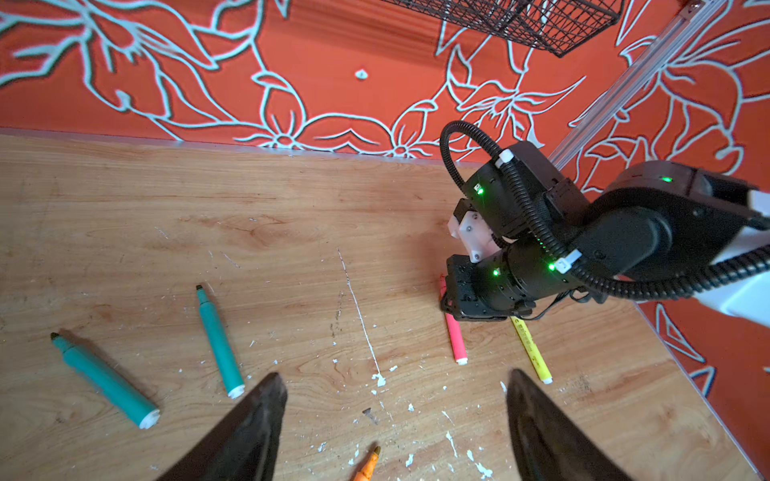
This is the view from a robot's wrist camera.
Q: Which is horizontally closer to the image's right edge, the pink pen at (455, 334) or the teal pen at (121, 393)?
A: the pink pen
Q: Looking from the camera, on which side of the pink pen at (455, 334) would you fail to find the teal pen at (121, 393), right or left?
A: right
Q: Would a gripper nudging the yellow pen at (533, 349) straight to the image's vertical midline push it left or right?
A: left
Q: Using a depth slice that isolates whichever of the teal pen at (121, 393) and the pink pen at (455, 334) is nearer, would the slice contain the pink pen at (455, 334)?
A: no
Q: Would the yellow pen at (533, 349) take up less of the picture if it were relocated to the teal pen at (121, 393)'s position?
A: no
